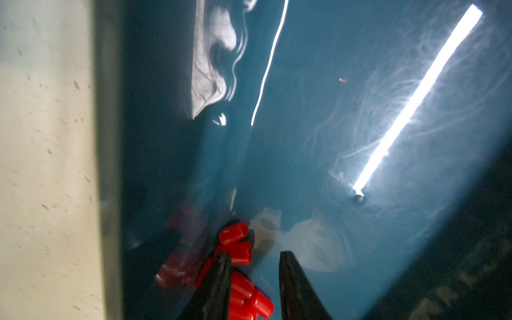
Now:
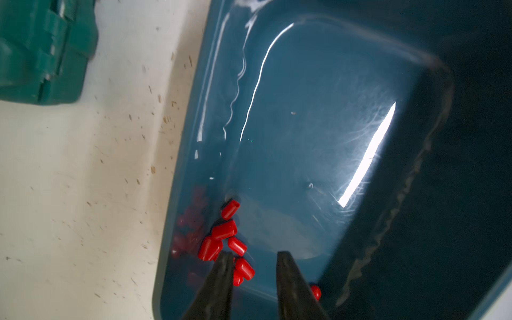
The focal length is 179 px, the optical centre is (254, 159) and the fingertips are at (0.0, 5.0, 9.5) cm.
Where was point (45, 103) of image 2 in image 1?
out of view
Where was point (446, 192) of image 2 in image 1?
out of view
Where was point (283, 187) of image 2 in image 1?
[318, 200]
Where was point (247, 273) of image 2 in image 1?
[262, 310]
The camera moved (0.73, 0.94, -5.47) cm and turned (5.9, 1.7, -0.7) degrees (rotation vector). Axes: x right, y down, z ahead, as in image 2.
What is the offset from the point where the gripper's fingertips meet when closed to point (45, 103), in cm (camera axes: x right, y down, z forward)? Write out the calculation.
Same point in image 1: out of view, so can't triangulate
Estimated depth: about 13.1 cm
Right of the camera: about -15.4 cm
Down from the camera: about -3.8 cm
From the fingertips = (right, down, depth) - fingertips = (-15.4, -3.8, 13.1) - (0.0, 5.0, 9.5) = (-15.4, -8.8, 3.6) cm
Between the fingers? no
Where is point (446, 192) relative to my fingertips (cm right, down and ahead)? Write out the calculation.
Same point in image 1: out of view, so can't triangulate
Estimated depth: about 12.3 cm
Right of the camera: about 13.3 cm
Down from the camera: about 2.1 cm
From the fingertips = (right, down, depth) - fingertips = (13.3, 2.1, 12.3) - (0.0, 5.0, 9.5) = (13.3, -2.9, 2.8) cm
Between the fingers? no
